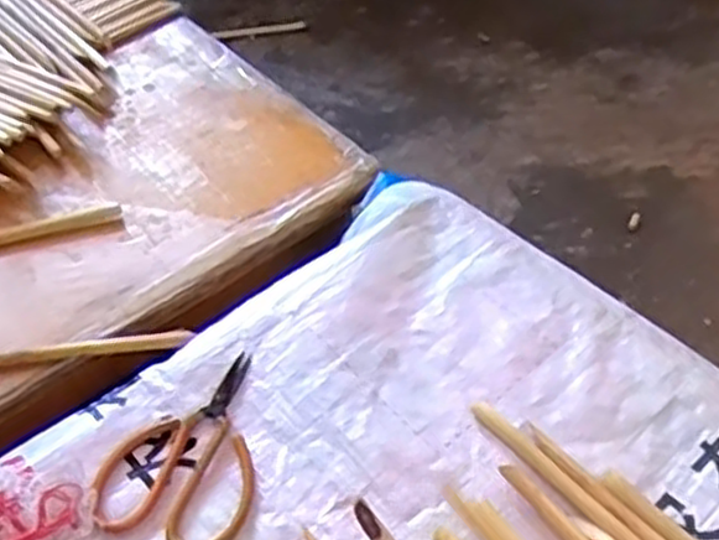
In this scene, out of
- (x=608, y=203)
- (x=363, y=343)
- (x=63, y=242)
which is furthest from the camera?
(x=608, y=203)

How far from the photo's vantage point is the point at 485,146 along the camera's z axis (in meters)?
1.055

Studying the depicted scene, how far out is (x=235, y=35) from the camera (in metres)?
1.192

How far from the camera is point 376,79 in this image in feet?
3.729

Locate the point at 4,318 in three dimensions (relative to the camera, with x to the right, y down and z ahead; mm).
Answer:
(-247, 34, 618)

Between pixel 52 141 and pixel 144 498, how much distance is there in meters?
0.352

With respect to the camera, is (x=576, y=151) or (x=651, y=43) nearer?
(x=576, y=151)

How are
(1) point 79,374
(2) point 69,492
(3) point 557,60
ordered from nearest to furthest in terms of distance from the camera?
(2) point 69,492 → (1) point 79,374 → (3) point 557,60

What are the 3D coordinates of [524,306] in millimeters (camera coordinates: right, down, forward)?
(102, 23, 549)

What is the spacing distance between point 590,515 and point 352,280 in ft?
0.652

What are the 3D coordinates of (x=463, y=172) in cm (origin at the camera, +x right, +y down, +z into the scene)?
(12.1, -11.3, 103.1)

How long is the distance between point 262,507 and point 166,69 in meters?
0.463

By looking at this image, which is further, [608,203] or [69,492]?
[608,203]

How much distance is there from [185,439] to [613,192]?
2.232ft

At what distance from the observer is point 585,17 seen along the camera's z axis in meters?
1.227

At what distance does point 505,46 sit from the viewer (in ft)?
3.874

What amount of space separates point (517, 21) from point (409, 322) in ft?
2.584

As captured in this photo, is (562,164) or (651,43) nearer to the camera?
(562,164)

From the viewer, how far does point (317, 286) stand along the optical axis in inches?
21.76

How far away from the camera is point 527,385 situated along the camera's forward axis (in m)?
0.513

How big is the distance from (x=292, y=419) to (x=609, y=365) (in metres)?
0.189

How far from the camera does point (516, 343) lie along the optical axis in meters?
0.531

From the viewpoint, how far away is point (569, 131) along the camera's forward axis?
1076 millimetres
